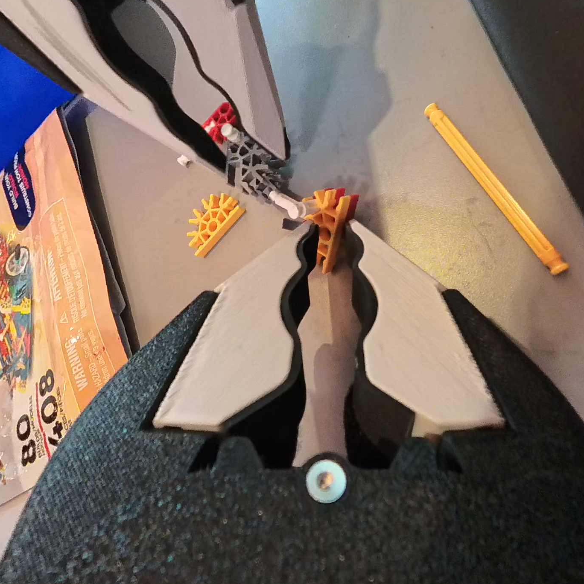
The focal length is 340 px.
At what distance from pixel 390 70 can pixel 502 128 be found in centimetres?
6.2

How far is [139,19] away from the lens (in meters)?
0.14

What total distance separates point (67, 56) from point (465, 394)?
0.16 meters

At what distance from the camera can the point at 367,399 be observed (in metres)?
0.07

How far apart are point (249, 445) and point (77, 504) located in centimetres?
2.6

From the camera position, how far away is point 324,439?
15.8 cm

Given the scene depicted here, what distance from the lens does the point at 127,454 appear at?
6.5 cm

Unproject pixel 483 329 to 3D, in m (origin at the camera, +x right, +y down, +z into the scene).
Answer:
(0.047, 0.009, 0.078)

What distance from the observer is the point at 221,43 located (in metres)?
0.11

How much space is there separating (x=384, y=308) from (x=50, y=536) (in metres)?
0.07

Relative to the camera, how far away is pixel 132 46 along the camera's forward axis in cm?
13.7

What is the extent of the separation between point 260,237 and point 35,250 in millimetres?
178

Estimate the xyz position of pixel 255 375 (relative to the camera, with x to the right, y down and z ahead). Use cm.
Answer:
(-0.7, 1.7, 7.5)

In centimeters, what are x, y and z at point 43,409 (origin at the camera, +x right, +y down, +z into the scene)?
(-15.1, 7.1, 24.4)

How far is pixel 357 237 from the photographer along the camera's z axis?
0.387 feet

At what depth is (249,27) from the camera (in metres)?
0.11

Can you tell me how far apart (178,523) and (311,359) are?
11.5 centimetres

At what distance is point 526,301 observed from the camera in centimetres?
11.9
